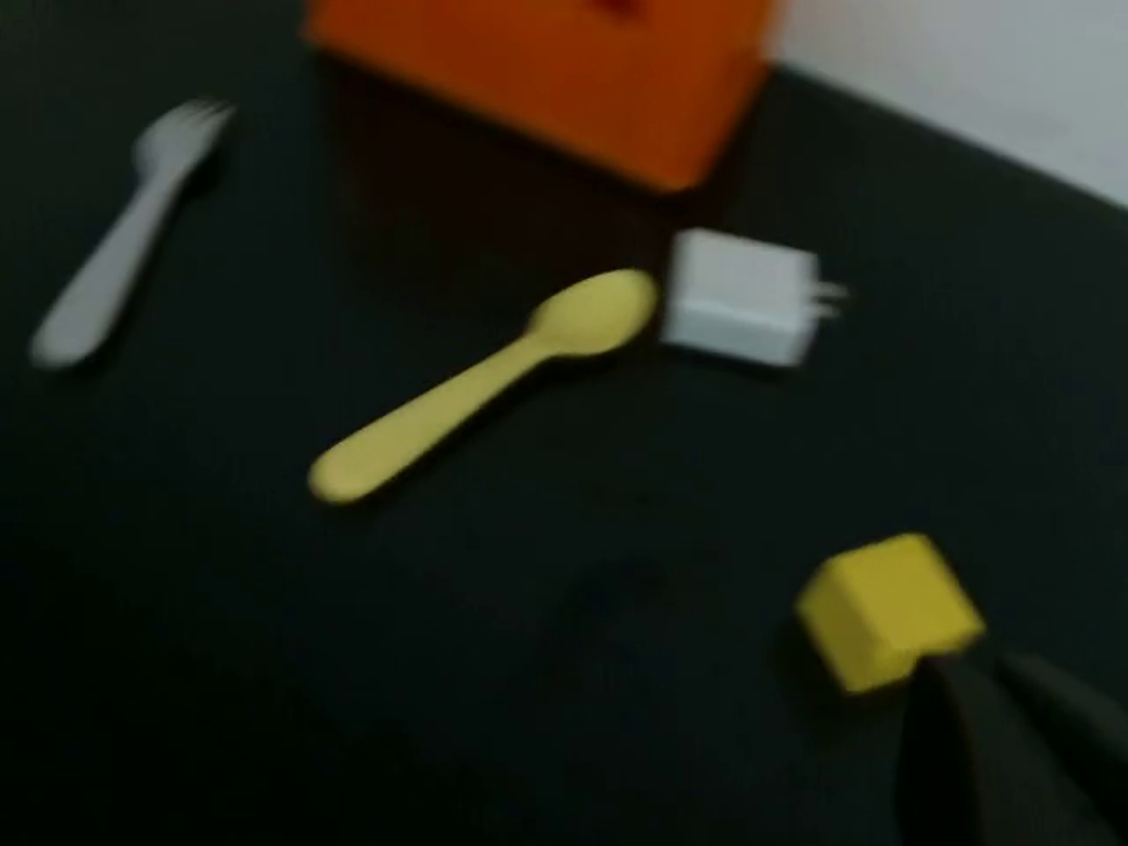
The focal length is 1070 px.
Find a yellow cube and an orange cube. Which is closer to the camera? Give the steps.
Yellow cube: at (883, 607), depth: about 35.7 cm
Orange cube: at (640, 87), depth: about 46.8 cm
Compare the depths: 35.7 < 46.8
Answer: yellow cube
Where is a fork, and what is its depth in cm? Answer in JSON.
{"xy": [178, 141], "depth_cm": 47.0}
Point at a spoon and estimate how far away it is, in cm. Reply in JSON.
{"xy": [601, 312], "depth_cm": 44.2}
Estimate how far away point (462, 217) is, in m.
0.476
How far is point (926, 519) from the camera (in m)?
0.426
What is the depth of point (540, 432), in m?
0.415
